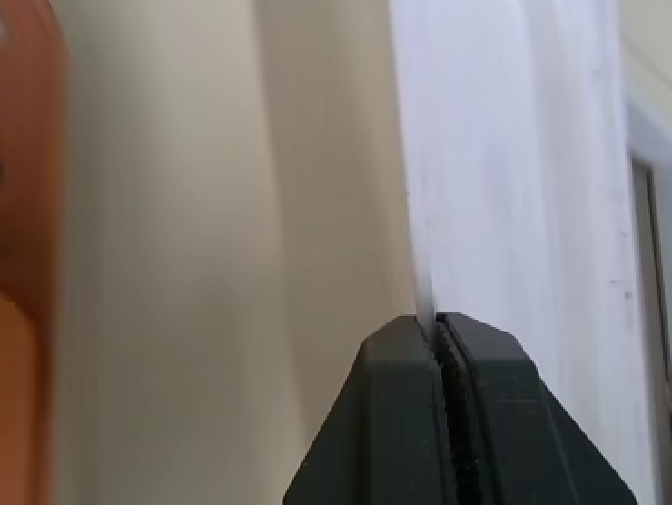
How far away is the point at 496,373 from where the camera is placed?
7.3cm

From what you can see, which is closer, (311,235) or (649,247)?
(311,235)

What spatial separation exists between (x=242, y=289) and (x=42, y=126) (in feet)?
0.16

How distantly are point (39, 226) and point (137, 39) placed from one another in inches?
1.92

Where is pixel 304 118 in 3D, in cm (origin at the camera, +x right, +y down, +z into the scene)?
(-0.7, -3.1, 16.7)

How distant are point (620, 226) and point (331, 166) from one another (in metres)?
0.07

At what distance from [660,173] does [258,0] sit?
0.765 feet

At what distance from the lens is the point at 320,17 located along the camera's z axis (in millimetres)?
180

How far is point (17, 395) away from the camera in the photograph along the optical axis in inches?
3.90

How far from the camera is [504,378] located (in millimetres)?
73

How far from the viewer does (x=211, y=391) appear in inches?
5.25

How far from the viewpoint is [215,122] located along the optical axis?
0.486ft

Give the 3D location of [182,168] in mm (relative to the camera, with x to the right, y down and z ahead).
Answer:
(-29, -16, 140)

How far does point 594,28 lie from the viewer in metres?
0.17

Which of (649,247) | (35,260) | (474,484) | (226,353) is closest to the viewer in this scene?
(474,484)

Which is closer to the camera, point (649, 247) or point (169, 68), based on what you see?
point (169, 68)

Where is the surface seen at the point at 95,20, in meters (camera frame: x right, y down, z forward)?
(-0.043, -0.042, 0.132)

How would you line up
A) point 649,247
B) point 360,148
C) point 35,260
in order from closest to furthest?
point 35,260, point 360,148, point 649,247

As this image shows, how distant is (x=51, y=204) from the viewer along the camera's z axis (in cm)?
11.0

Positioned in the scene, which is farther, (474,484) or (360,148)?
(360,148)

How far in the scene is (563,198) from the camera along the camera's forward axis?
16.8 cm

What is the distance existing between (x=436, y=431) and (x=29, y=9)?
0.297ft

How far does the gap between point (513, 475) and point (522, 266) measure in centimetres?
9.9
